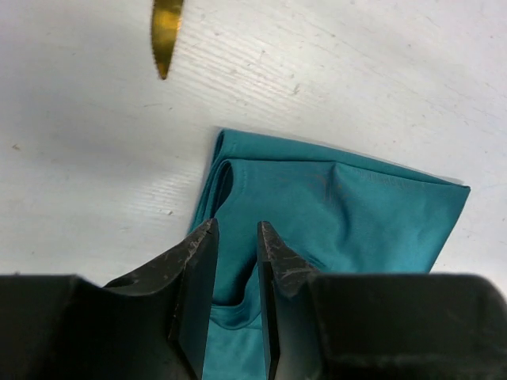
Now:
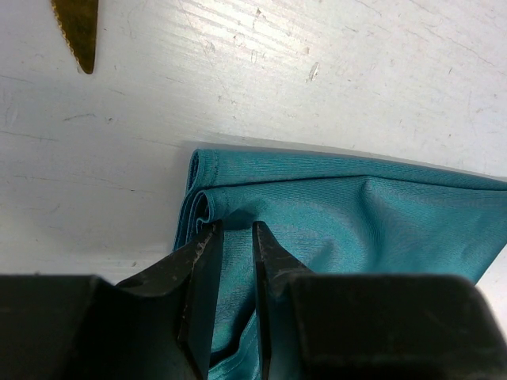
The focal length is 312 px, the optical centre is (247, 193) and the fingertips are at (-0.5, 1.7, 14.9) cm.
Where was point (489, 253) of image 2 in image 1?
[439, 238]
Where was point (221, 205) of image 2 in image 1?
[238, 173]
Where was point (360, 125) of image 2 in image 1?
[329, 128]
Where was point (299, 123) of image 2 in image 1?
[288, 122]
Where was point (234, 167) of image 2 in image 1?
[247, 145]
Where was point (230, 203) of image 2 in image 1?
[244, 172]
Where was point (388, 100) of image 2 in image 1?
[347, 112]
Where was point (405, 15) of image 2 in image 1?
[354, 59]
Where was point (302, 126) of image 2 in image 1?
[290, 123]
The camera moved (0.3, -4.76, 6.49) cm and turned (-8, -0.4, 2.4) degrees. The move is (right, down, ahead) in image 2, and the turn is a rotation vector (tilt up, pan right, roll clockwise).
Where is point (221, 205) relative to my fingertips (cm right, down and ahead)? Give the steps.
Same point in image 1: (238, 173)
Lens distortion: small
Without the rotation = (238, 173) rotated by (8, 0.4, -2.4) degrees = (238, 129)
Shift in y = 129 - 205 = -76 px
Pixels from centre = 129 - 193 = -64 px
Depth = (focal length * move down - pixels from centre * move ahead) / shift = (312 * (-4.76) - (-64) * 6.49) / (-76) = (-1485.12 - (-415.36)) / (-76) = -1069.76 / (-76) = 14.1 cm
Right of the camera = (x - centre x) * depth / focal length = (221 - 247) * 14.1 / 312 = -1.2 cm
Down from the camera = (y - centre y) * depth / focal length = (205 - 193) * 14.1 / 312 = 0.5 cm
From the fingertips = (right, down, depth) - fingertips = (-1.2, 0.5, 14.1) - (-0.5, 1.7, 14.9) = (-0.7, -1.2, -0.8) cm
Would closing now pinch that exact spot? maybe
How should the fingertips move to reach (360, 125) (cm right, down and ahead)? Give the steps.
Same point in image 1: (329, 128)
Lens distortion: small
Without the rotation = (329, 128) rotated by (8, 0.4, -2.4) degrees = (331, 77)
Shift in y = 77 - 125 = -48 px
Pixels from centre = 77 - 193 = -116 px
Depth = (focal length * move down - pixels from centre * move ahead) / shift = (312 * (-4.76) - (-116) * 6.49) / (-48) = (-1485.12 - (-752.84)) / (-48) = -732.28 / (-48) = 15.3 cm
Right of the camera = (x - centre x) * depth / focal length = (360 - 247) * 15.3 / 312 = 5.5 cm
Down from the camera = (y - centre y) * depth / focal length = (125 - 193) * 15.3 / 312 = -3.3 cm
From the fingertips = (right, down, depth) - fingertips = (5.5, -3.3, 15.3) - (-0.5, 1.7, 14.9) = (6.0, -5.0, 0.4) cm
Would closing now pinch that exact spot? no
